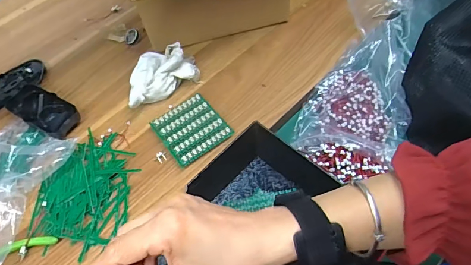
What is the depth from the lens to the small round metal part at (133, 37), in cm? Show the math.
Edge pixels: (132, 28), (132, 45)
True size across the view ≈ 2.8 cm
Apparent size = 45 - 28 = 17 px
Focal length ≈ 350 px
Distance from the camera = focal length · true size / apparent size = 350 · 2.8 / 17 = 57.6 cm
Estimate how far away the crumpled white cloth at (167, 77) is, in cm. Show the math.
Edge pixels: (129, 94), (199, 70)
True size across the view ≈ 10.8 cm
Apparent size = √((199 - 129)² + (94 - 70)²) = 74 px
Distance from the camera = focal length · true size / apparent size = 350 · 10.8 / 74 = 51.1 cm
